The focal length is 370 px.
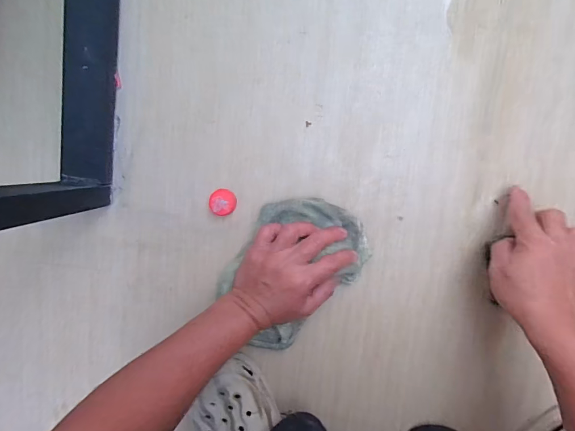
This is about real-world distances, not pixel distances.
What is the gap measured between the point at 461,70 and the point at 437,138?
0.071 meters

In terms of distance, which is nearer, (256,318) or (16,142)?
(256,318)

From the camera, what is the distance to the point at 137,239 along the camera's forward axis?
1.370 ft

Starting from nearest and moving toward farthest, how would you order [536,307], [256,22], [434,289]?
[536,307] < [256,22] < [434,289]

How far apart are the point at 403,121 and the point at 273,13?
176mm

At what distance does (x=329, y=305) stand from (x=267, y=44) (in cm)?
29.2

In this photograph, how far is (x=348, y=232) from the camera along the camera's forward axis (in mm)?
406

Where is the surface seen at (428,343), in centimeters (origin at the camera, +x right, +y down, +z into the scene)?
(15.7, 14.4, 44.0)

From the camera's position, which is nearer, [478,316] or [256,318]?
[256,318]

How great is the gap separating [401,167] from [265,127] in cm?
15.2

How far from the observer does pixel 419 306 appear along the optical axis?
0.433 m

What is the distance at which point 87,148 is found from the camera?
1.273 ft

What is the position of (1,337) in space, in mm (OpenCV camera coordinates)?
(-346, 147, 422)

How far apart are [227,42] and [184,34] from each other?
0.046 meters

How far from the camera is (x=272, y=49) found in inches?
15.55

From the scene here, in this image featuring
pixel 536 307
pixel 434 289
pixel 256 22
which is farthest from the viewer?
pixel 434 289

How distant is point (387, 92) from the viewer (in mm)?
403

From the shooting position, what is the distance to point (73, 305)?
1.387 ft

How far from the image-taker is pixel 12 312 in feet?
1.381

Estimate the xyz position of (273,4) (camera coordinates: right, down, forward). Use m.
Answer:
(-0.015, -0.219, 0.388)

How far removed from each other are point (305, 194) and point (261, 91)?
12.1cm

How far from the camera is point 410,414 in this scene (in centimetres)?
45.1

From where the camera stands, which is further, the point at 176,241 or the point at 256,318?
the point at 176,241
